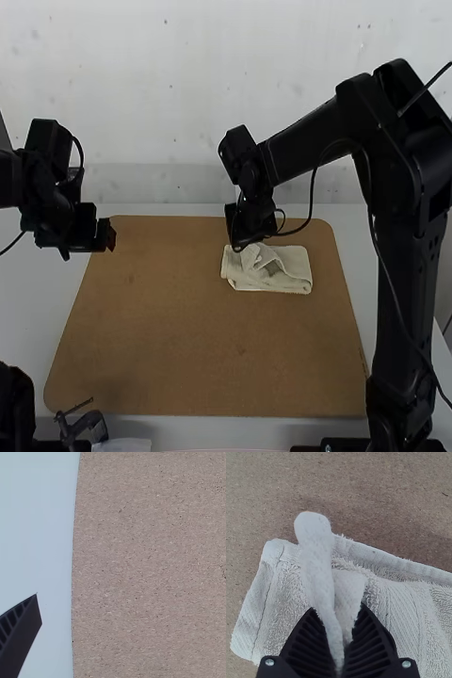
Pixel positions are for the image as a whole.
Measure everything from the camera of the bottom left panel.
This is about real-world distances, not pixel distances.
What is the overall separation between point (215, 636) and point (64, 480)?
0.174m

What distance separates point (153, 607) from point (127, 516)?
0.072 m

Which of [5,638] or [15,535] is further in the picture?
[15,535]

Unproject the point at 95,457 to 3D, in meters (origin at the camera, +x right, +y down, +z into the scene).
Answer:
(-0.016, -0.091, 0.238)

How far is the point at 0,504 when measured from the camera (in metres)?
0.243

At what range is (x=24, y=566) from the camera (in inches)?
9.21

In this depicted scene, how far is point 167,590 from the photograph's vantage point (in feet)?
0.719

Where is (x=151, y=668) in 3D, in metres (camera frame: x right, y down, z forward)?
(0.028, 0.077, 0.213)

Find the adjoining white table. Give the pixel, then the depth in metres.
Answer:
[16, 536], 0.238 metres

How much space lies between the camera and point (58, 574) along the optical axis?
0.230m

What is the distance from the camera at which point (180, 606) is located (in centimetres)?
21.7

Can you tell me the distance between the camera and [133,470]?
233 millimetres

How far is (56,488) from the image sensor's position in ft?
0.784

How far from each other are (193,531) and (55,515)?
0.110 m

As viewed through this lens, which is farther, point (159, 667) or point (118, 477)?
point (118, 477)

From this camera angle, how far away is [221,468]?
0.227m

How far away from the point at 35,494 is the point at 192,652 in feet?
0.588
